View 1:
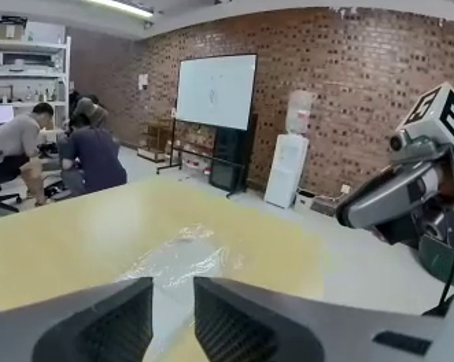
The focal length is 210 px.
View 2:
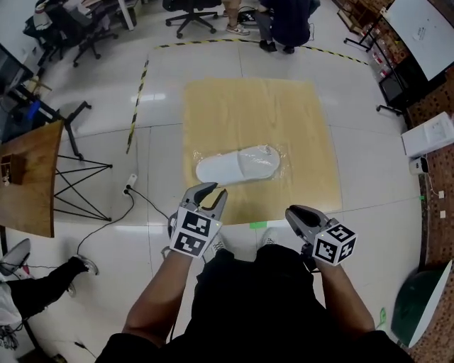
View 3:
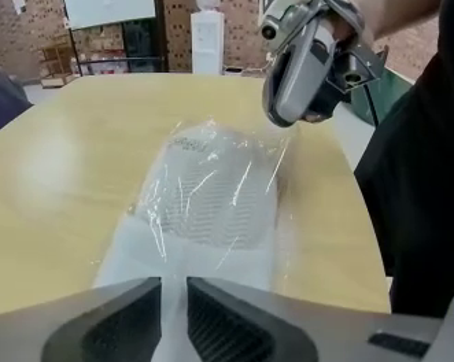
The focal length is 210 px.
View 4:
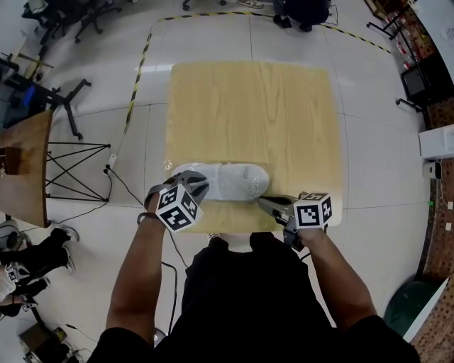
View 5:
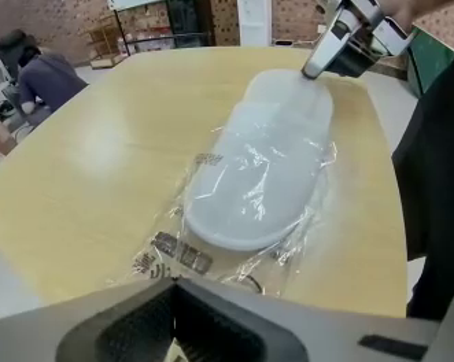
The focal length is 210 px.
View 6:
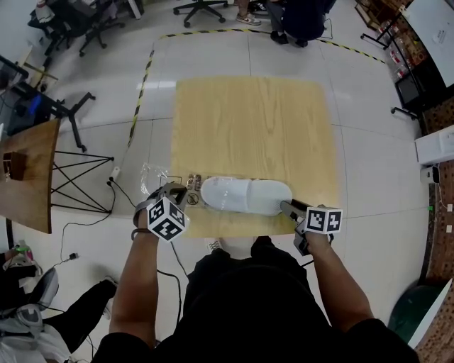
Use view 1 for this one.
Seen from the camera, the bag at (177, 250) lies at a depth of 0.38 m.
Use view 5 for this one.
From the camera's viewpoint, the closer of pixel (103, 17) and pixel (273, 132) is pixel (273, 132).
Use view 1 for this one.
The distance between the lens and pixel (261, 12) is 2.39 m.
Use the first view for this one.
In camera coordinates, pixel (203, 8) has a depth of 2.74 m.
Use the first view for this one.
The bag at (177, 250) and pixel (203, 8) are 3.74 m apart.
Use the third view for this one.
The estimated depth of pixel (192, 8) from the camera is 1.94 m.
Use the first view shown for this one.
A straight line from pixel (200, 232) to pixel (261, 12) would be 3.13 m long.
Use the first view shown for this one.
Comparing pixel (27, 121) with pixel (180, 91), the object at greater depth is pixel (180, 91).
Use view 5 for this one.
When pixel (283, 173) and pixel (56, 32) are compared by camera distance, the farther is pixel (56, 32).
